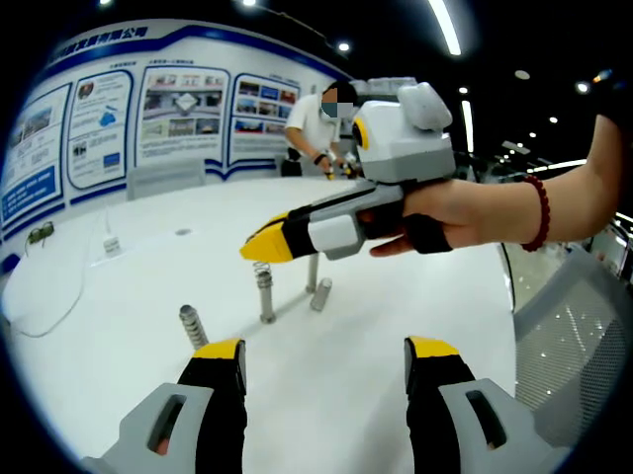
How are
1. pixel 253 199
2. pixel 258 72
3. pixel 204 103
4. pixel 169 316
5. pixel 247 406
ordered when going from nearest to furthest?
pixel 247 406
pixel 169 316
pixel 253 199
pixel 204 103
pixel 258 72

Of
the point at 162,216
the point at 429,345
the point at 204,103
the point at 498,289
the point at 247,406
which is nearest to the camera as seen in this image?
the point at 429,345

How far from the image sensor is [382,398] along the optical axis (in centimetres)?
13.1

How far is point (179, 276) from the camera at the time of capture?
250mm

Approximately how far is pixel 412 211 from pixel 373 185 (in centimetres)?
4.9

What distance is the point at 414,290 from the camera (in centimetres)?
27.8

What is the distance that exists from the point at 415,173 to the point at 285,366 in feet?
0.60

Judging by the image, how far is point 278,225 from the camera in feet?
0.49

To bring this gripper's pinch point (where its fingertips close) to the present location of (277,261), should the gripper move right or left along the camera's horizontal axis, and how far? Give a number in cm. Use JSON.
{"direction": "left", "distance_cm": 3.6}

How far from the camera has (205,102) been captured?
1.51 metres

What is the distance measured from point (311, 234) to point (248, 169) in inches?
96.03

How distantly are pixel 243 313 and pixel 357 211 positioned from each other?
0.17 m

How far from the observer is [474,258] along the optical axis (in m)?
0.40

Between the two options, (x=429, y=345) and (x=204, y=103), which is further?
(x=204, y=103)

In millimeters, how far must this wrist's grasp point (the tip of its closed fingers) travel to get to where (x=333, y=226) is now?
70

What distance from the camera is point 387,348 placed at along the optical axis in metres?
0.18

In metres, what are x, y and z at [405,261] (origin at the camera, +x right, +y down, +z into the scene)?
(0.153, 0.035, 0.363)

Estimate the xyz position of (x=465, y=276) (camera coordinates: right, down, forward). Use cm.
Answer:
(27.2, 6.4, 32.6)

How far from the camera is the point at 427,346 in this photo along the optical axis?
0.288 feet

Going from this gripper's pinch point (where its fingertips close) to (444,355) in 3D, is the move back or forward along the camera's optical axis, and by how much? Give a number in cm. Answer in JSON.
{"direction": "back", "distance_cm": 3.8}

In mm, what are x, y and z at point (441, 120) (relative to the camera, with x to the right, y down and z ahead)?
(82, -83, 109)

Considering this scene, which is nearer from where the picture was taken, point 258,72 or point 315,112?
point 315,112

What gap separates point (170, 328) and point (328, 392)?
6.70 inches

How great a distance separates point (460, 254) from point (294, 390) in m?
0.46

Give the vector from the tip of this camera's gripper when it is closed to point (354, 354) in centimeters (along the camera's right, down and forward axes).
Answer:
(2.7, 4.7, 6.0)

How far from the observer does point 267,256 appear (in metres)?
0.15

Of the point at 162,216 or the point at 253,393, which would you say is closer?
the point at 253,393
